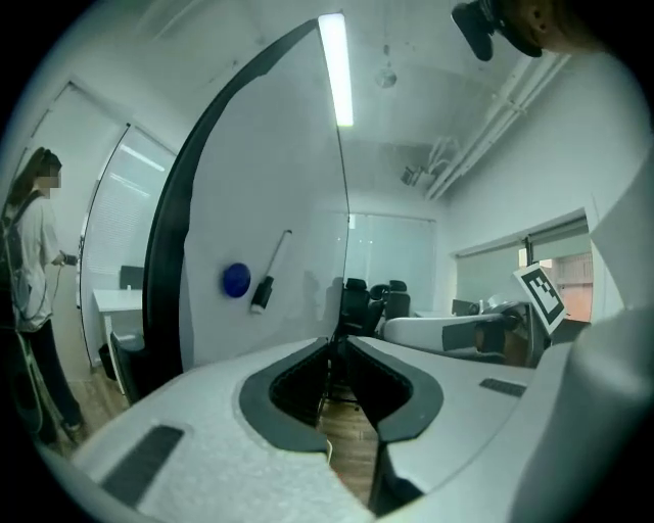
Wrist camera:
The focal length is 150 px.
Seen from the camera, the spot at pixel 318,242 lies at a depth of 0.38 metres.
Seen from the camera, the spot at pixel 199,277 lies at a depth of 0.08 metres.
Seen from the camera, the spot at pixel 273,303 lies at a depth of 0.19 metres.
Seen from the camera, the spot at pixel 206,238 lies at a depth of 0.09 metres.
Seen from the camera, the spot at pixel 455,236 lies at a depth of 2.33 metres.
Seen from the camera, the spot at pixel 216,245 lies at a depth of 0.10 metres.
